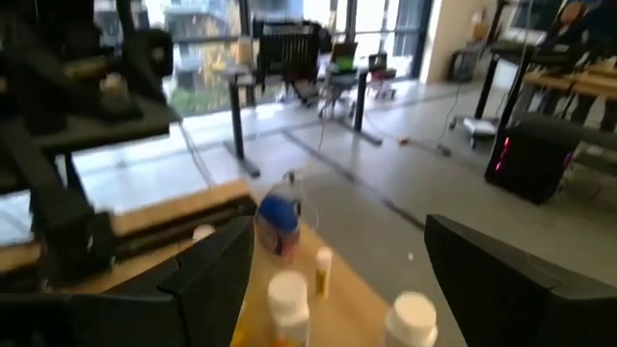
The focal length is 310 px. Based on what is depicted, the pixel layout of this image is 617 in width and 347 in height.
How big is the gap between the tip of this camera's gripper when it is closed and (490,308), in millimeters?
49

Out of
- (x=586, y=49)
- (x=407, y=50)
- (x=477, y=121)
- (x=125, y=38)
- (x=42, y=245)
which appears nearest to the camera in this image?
(x=125, y=38)

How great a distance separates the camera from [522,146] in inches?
91.40

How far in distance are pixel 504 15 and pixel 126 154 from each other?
367.4 cm

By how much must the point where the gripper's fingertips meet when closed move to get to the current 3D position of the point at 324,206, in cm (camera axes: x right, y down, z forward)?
(5.9, 22.3, 213.2)

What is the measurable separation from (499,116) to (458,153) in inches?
38.97

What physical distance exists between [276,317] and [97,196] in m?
2.493

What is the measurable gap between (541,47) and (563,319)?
3.356m

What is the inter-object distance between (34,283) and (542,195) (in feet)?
9.193

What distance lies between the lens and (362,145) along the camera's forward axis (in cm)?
315.9

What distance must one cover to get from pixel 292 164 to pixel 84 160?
1.839 m

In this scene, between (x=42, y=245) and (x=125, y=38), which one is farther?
(x=42, y=245)

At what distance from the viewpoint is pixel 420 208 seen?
2248 mm

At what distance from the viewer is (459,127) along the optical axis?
362.8 centimetres

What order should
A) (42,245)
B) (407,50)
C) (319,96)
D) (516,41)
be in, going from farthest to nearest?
(407,50) > (319,96) > (516,41) > (42,245)

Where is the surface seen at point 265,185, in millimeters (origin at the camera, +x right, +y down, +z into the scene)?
(-387, 98, 2459)

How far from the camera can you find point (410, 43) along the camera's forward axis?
199.06 inches

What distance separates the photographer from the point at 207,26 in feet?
11.019

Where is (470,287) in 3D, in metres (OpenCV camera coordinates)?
(0.041, 0.030, 0.080)

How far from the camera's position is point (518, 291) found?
64 mm

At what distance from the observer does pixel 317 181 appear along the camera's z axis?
8.322ft

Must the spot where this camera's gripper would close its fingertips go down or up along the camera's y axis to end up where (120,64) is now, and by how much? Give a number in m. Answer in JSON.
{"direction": "up", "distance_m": 0.127}

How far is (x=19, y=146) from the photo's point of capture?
511 mm

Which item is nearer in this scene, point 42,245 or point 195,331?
point 195,331

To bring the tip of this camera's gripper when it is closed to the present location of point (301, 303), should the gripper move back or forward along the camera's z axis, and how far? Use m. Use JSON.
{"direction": "forward", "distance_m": 0.196}

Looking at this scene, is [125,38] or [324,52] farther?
[324,52]

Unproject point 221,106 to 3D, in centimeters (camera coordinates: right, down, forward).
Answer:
(-113.3, -80.6, 377.2)
